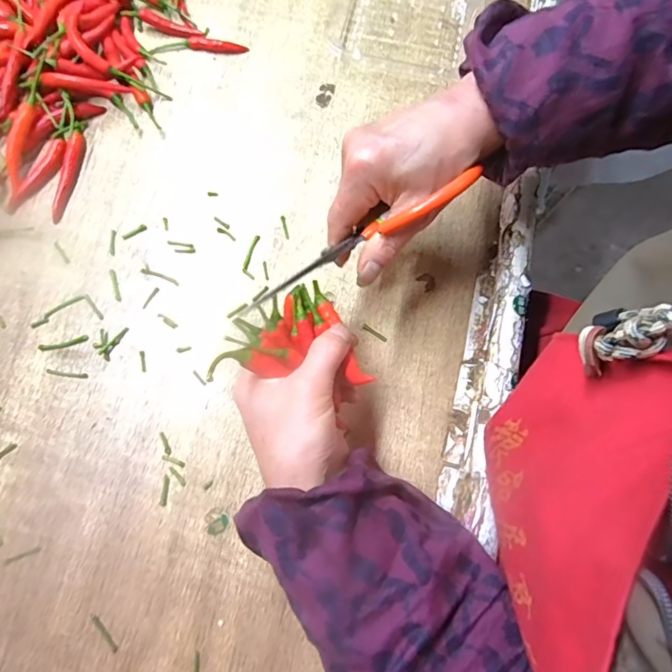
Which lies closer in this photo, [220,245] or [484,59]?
[484,59]

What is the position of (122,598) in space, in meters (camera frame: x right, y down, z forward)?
(-0.147, 0.180, 0.328)

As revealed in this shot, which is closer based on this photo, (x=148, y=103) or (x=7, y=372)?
(x=7, y=372)

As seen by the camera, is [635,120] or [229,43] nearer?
[635,120]

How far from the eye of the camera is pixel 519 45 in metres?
0.260

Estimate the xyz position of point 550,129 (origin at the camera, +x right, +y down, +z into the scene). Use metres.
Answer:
(0.120, -0.115, 0.267)

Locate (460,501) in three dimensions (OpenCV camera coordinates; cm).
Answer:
(9.1, 12.1, 34.9)

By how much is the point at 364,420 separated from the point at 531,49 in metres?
0.258

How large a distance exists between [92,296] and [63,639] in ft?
0.798

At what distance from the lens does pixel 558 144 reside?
0.276 meters

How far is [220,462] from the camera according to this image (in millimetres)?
354

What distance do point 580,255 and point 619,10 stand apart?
1.126m

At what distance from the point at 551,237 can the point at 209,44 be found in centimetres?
108.8

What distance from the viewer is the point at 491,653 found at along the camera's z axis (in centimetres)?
26.0

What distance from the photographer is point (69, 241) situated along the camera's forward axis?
39.4 cm

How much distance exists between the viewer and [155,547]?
0.337 metres

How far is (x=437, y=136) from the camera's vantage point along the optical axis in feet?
0.896

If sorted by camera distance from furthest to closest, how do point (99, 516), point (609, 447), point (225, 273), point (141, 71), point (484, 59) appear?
point (141, 71) > point (225, 273) > point (99, 516) > point (484, 59) > point (609, 447)

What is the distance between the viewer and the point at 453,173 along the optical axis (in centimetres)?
28.0

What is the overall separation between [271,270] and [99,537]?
232 mm

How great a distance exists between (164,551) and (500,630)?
22.5 centimetres

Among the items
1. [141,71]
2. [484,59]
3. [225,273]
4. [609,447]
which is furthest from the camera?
[141,71]

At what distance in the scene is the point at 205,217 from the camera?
399 mm
